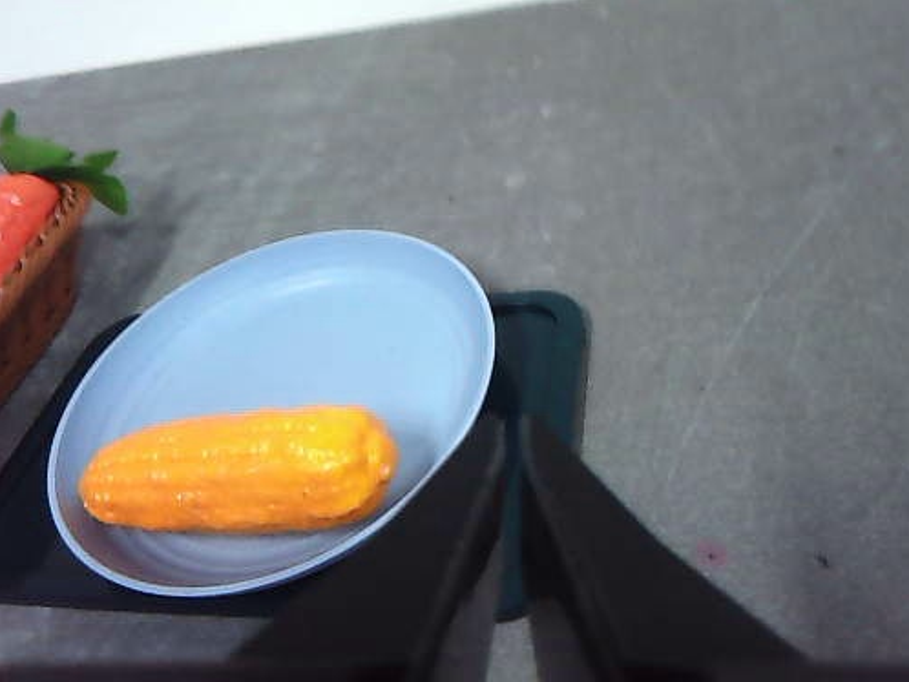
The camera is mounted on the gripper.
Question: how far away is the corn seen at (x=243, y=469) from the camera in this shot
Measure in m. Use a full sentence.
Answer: The distance between the lens and the corn seen at (x=243, y=469) is 0.303 meters.

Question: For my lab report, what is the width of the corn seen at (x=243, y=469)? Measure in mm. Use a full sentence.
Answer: A gripper closing on the corn seen at (x=243, y=469) needs an opening of about 44 millimeters.

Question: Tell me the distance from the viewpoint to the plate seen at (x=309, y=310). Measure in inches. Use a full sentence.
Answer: The camera is separated from the plate seen at (x=309, y=310) by 16.7 inches.

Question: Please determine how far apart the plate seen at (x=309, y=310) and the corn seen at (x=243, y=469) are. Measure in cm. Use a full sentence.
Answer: Going straight from the plate seen at (x=309, y=310) to the corn seen at (x=243, y=469) covers 13.1 centimeters.

